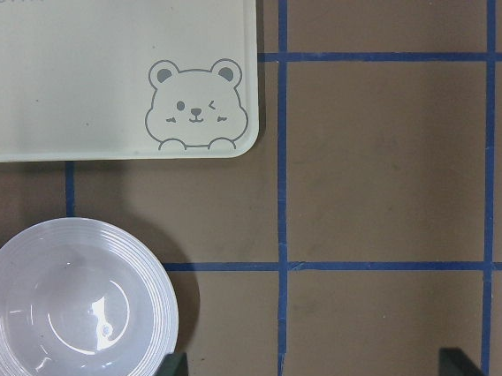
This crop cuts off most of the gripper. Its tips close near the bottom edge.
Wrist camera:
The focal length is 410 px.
<question>Quick one: fingertip distance to the white round plate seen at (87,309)?
A. 398 millimetres
B. 2765 millimetres
C. 759 millimetres
D. 1449 millimetres</question>
<answer>A. 398 millimetres</answer>
